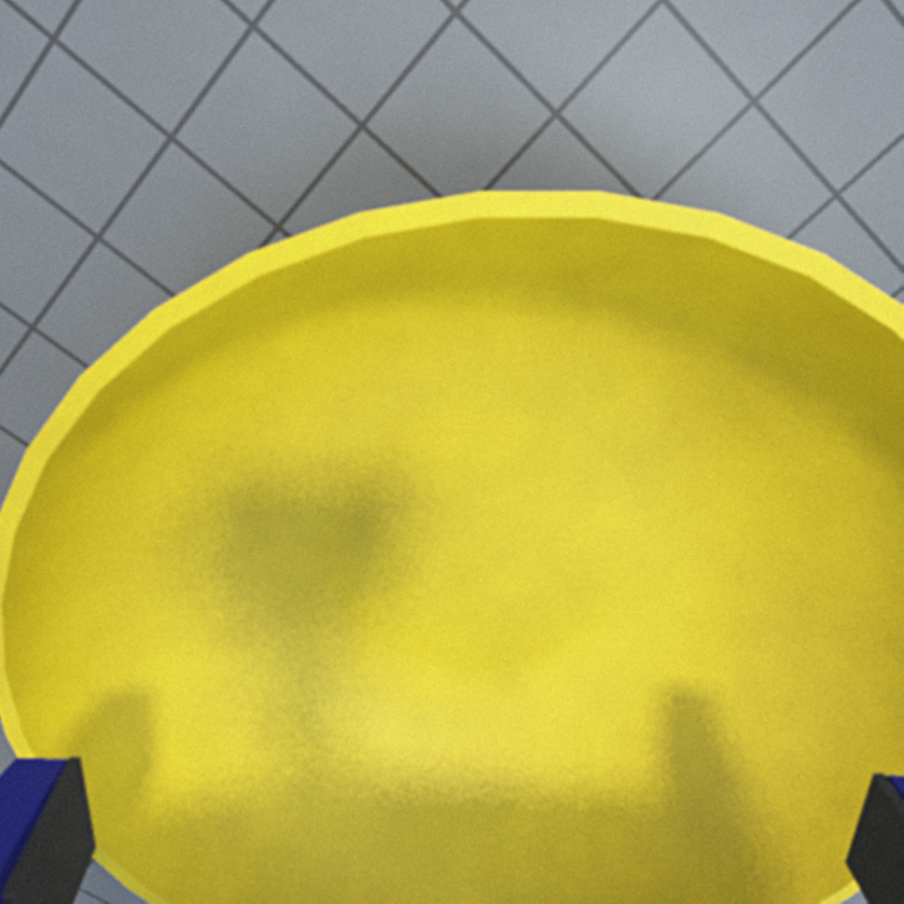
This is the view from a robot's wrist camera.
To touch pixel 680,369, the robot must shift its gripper 0.041 metres right, 0.043 metres up and 0.057 metres forward.
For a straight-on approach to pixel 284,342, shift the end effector 0.030 metres left and 0.050 metres up.
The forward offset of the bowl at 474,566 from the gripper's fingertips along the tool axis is 0.067 metres.
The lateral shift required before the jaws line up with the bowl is 0.006 metres right.
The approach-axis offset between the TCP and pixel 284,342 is 0.051 metres.
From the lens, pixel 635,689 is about 0.182 metres away.
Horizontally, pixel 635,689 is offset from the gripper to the right.
